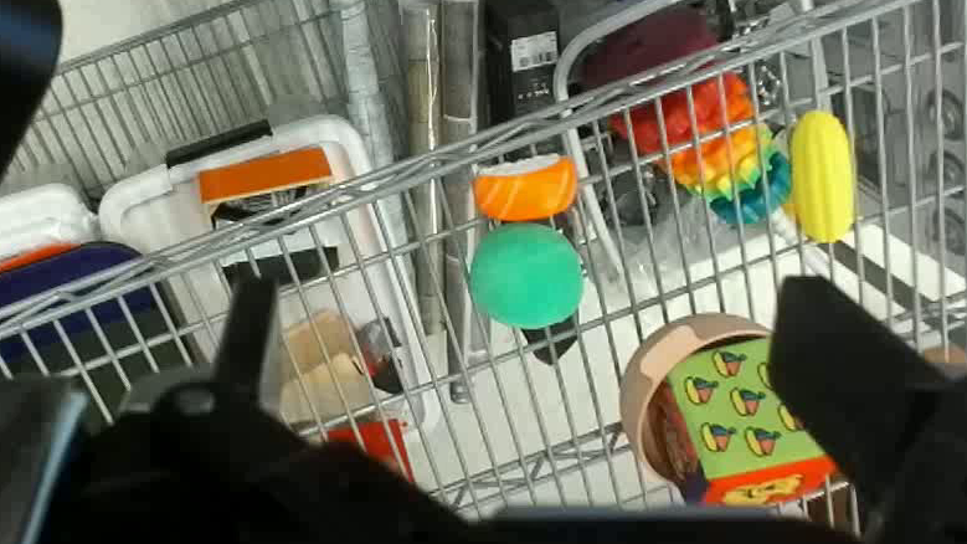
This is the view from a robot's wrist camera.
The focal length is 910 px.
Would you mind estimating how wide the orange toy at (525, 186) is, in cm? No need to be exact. 4 cm
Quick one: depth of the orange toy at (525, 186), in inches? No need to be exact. 21 in from the camera.
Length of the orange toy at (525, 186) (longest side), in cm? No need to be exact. I'd put the orange toy at (525, 186) at 6 cm.
